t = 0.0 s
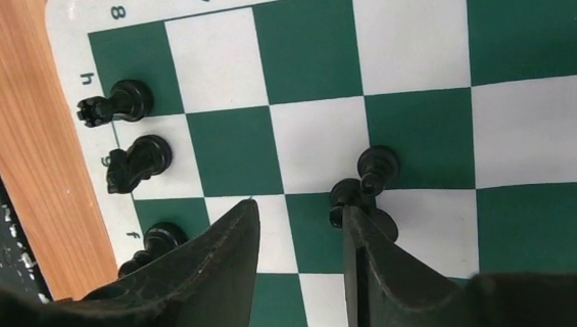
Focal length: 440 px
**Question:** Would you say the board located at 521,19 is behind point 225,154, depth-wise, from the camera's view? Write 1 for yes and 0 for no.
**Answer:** 0

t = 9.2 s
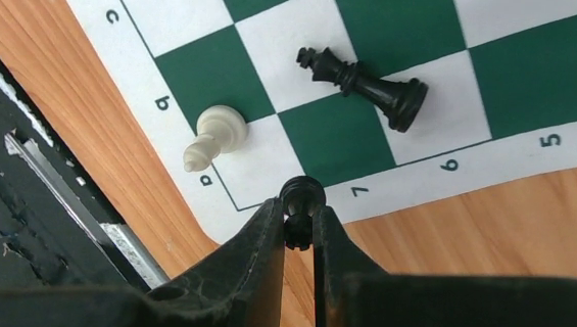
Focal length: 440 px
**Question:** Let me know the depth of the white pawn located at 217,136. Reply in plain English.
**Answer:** It's about 16.7 cm away.

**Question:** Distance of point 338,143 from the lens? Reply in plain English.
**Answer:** Estimated at 17.4 cm.

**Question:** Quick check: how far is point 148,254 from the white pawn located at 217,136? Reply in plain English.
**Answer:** Best guess: 9.5 cm.

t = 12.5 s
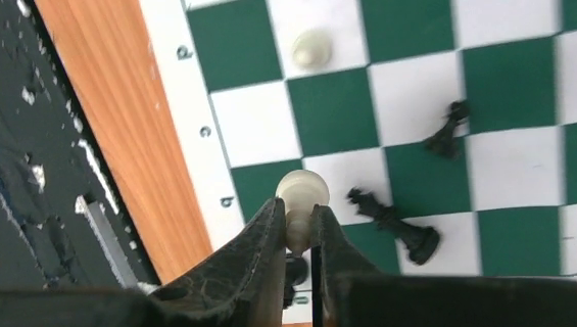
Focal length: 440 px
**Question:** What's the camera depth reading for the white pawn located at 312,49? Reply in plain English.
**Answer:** The depth is 18.5 cm.

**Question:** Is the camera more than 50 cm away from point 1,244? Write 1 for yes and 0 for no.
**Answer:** 0

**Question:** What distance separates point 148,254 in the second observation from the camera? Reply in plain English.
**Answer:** I'd say 22.9 cm.

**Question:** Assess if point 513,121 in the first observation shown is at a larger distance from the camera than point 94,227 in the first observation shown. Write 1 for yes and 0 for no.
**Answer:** 0

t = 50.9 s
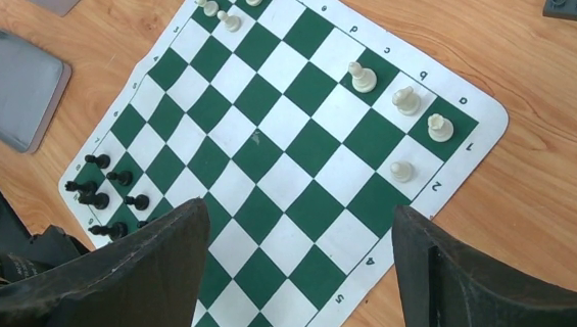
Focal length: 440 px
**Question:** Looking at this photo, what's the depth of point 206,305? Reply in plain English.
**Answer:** Close to 38.4 cm.

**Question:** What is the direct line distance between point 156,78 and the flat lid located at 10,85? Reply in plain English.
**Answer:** Around 25.0 cm.

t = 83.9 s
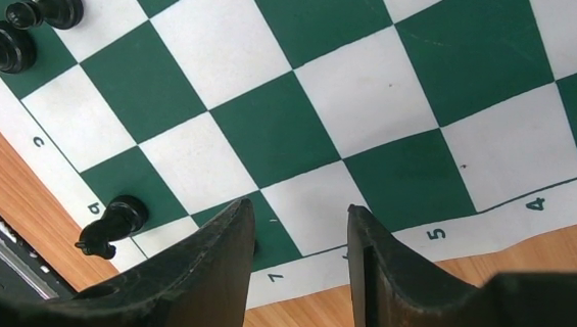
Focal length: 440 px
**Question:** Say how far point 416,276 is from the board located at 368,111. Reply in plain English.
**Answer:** Around 7.8 cm, point to point.

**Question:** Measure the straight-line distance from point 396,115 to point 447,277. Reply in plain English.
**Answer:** approx 7.6 cm

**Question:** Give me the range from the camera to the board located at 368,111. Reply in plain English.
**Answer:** 14.9 cm from the camera.

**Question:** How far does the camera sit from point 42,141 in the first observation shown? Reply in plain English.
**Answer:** It's roughly 21.3 cm from the lens.

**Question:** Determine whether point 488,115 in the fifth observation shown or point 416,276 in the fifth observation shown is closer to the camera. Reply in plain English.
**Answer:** Point 416,276 in the fifth observation shown is nearer the lens.

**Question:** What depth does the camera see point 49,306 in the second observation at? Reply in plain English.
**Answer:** Depth: 3.4 cm.

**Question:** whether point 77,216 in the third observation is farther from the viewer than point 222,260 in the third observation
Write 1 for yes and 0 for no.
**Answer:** 1

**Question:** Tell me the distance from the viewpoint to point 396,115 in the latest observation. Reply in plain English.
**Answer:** That's 14.7 cm.

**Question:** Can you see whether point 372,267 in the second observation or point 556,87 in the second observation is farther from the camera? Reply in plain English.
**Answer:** Point 556,87 in the second observation is further away.

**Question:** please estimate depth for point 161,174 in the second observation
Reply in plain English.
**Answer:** About 20.1 cm.

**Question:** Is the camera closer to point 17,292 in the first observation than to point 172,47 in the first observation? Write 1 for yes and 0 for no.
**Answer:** 0

